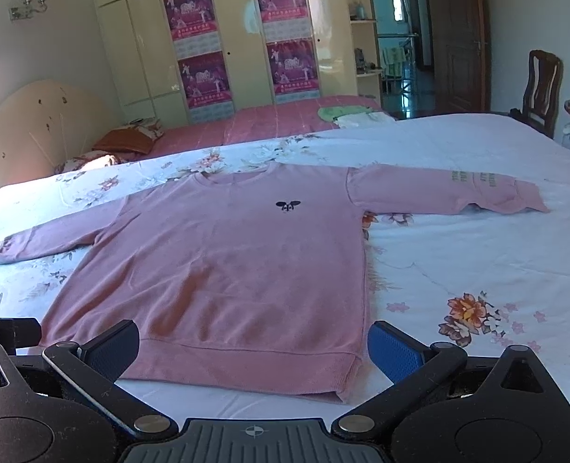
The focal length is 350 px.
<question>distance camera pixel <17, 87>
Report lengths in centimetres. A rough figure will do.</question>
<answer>Pixel <17, 87> sits about 138 cm away.</answer>
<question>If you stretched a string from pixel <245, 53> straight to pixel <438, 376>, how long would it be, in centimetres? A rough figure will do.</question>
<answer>Around 302 cm, point to point.</answer>
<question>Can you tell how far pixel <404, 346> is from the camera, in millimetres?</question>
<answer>The depth is 102 mm.</answer>
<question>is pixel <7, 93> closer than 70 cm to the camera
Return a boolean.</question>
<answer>false</answer>
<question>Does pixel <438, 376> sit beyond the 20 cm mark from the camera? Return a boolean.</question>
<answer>false</answer>
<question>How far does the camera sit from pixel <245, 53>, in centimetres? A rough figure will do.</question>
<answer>Roughly 265 cm from the viewpoint.</answer>
